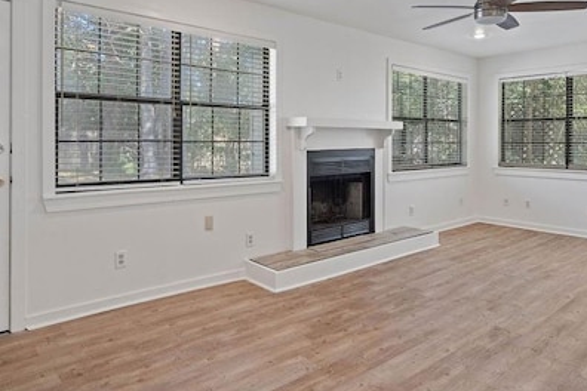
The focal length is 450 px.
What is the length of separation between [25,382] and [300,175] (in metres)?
2.73

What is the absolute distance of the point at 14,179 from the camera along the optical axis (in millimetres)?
3073

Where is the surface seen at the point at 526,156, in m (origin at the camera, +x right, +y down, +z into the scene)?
(3.41, -0.58, 6.45)

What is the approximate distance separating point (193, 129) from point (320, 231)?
1761 millimetres

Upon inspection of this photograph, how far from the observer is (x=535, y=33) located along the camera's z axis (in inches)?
199

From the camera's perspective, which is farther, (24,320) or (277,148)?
(277,148)

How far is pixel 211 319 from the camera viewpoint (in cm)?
334

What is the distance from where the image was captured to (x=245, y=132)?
14.0ft

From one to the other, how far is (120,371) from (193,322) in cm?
70

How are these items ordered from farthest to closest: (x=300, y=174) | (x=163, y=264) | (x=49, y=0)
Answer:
(x=300, y=174) > (x=163, y=264) > (x=49, y=0)

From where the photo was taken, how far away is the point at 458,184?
6668 mm

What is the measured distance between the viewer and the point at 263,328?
10.4ft

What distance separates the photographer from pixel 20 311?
124 inches

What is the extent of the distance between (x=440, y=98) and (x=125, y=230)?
476 cm

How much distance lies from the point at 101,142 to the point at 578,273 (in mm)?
4437

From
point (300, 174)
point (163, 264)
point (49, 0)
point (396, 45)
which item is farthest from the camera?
point (396, 45)

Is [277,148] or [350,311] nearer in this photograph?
[350,311]

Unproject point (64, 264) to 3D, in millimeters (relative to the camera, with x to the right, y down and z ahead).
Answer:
(-1613, 474, 3312)

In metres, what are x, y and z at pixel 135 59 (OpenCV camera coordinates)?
(-1.24, -1.07, 3.51)

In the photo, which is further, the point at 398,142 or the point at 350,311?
the point at 398,142

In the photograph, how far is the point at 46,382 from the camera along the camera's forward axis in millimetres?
2539

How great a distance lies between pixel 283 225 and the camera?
4.57 m

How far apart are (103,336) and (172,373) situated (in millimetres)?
738
